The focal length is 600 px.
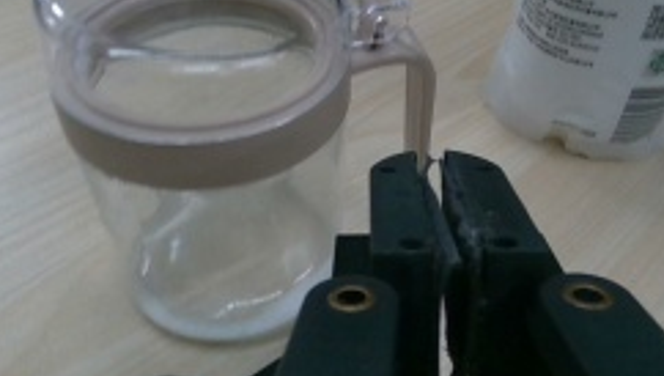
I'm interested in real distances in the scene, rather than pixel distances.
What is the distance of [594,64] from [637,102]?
29mm

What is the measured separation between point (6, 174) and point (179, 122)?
0.149 m

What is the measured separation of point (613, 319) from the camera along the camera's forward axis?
0.216 feet

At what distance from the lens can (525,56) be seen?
244 millimetres

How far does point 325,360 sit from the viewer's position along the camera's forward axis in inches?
2.46

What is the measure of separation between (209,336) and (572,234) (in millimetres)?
145

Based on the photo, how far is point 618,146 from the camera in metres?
0.256

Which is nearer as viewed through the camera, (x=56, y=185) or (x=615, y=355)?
(x=615, y=355)

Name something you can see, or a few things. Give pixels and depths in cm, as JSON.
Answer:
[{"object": "mug", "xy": [201, 124], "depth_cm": 14.2}]

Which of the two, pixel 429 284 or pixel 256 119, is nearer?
pixel 429 284

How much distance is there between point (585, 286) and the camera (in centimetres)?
7.2

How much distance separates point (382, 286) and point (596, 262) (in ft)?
0.597

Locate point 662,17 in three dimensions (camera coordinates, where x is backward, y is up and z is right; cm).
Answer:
(-20.7, 6.3, 12.2)

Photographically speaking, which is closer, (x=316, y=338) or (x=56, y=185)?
(x=316, y=338)

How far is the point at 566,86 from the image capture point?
0.777 ft

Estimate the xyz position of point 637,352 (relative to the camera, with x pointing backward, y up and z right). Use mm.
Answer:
(-60, -17, 32)

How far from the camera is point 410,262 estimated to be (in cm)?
7.9

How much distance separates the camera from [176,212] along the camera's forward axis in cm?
16.4
